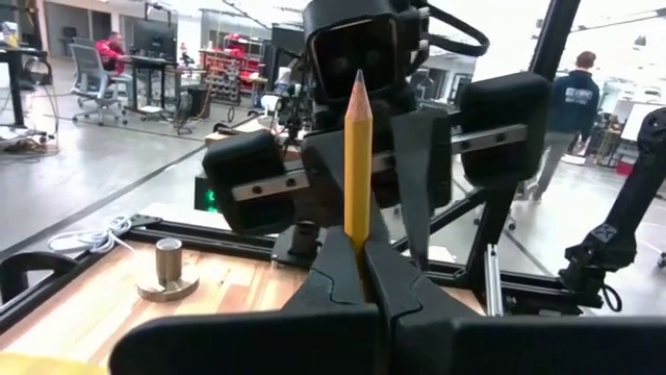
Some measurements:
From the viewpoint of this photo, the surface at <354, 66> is 18 centimeters away.
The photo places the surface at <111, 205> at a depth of 271 centimeters.
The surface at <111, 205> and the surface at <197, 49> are 325 centimeters apart.
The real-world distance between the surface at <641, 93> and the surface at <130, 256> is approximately 602 centimeters.
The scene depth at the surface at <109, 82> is 472 centimeters.
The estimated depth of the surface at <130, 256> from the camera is 63 centimeters.
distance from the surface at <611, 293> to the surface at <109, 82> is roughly 578 centimeters
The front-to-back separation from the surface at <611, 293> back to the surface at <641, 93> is 370 centimeters.
